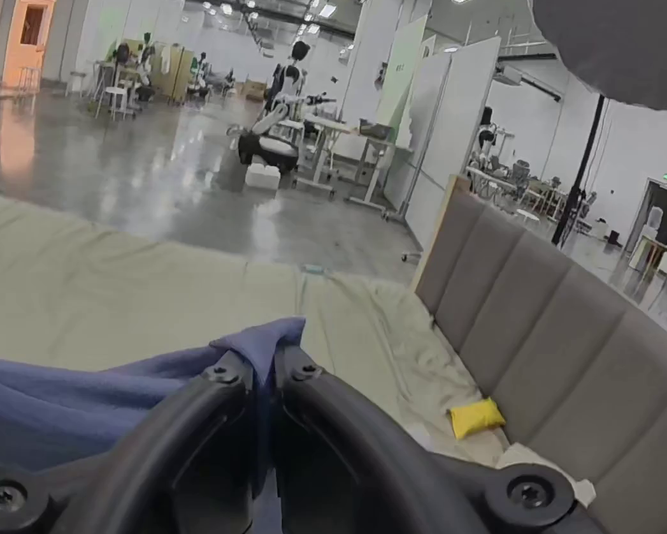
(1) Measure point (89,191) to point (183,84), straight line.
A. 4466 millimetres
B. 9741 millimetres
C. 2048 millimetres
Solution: A.
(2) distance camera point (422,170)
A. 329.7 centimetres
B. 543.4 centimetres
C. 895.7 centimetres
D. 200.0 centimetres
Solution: A.
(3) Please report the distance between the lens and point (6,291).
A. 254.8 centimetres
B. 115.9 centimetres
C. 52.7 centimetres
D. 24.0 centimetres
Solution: C.
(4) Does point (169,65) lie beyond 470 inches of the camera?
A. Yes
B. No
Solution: B.
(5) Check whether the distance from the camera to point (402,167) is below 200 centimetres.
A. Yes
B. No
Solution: B.
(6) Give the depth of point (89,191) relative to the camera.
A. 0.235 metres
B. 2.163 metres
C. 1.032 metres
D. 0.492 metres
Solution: B.
